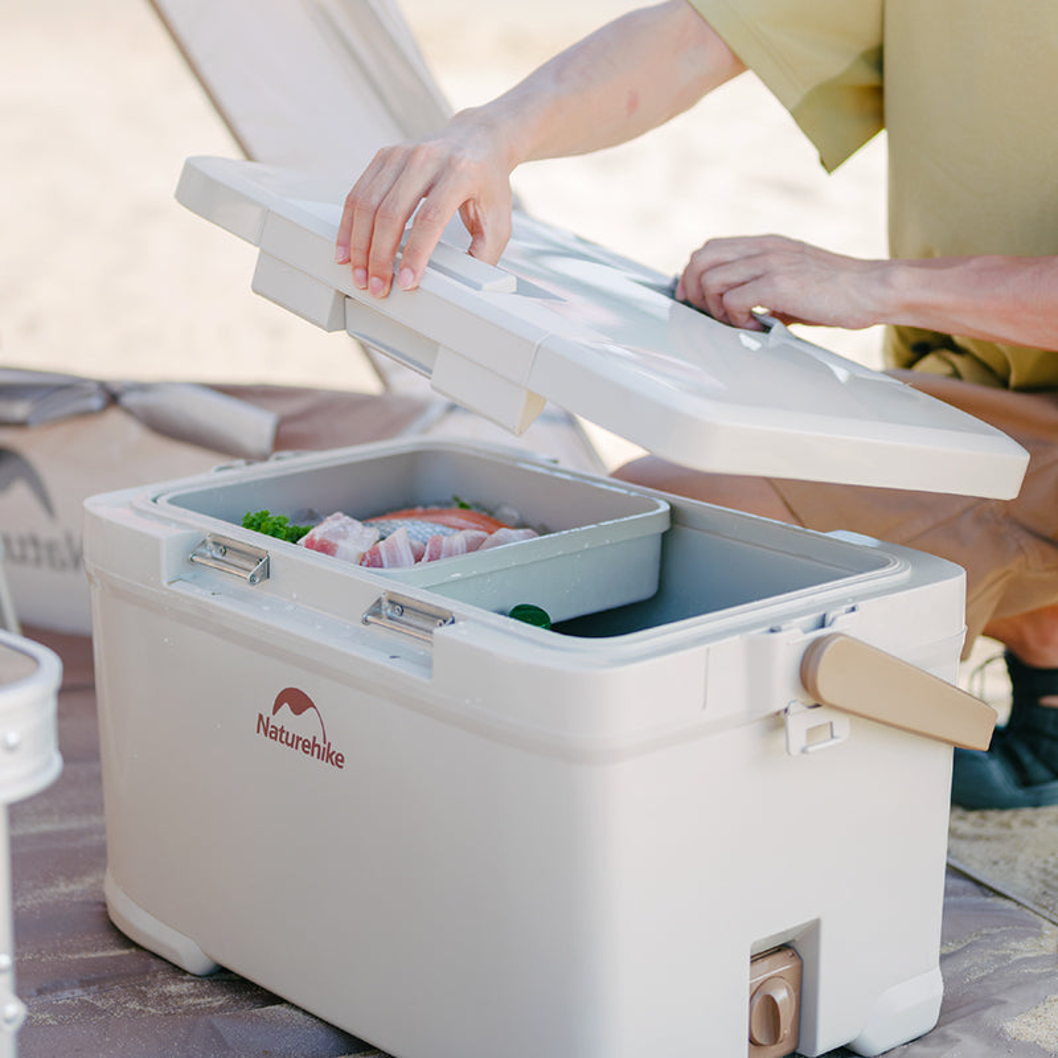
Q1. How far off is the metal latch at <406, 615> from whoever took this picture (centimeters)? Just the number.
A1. 130.6

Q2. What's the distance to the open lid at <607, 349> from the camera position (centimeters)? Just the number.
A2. 128.1

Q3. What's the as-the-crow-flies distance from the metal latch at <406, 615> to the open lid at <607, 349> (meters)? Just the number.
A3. 0.189

